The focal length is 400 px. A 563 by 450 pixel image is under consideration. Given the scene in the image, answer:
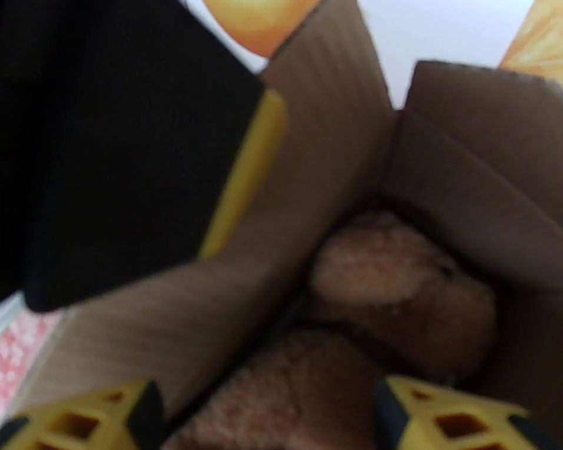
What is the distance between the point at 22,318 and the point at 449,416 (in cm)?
56.0

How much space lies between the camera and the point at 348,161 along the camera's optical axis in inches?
5.80

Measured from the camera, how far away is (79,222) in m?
0.052

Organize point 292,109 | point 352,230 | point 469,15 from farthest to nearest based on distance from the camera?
point 469,15
point 352,230
point 292,109

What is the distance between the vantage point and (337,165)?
0.142m

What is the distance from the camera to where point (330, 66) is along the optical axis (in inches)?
4.31

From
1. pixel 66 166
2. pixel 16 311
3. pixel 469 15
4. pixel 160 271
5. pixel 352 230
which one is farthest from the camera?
pixel 16 311

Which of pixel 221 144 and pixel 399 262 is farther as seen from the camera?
pixel 399 262

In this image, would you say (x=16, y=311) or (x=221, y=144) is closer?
(x=221, y=144)

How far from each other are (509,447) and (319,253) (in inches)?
4.97

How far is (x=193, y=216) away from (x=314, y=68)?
6.2 cm

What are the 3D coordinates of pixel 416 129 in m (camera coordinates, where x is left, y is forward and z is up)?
(-0.056, 0.152, 0.039)

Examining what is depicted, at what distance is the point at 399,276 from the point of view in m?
0.163

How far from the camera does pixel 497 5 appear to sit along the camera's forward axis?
0.288m

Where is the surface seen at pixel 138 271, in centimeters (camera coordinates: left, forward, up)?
(2.5, 6.7, -0.8)

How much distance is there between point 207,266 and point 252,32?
1.656ft

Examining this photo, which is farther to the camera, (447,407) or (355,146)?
(355,146)

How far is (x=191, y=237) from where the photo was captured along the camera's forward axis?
71mm

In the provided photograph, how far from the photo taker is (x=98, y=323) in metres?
0.091

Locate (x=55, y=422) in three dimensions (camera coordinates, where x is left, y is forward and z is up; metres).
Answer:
(0.046, 0.062, -0.042)

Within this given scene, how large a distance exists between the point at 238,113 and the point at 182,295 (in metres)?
0.065

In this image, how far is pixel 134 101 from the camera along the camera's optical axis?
48 mm

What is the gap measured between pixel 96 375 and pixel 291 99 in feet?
0.320
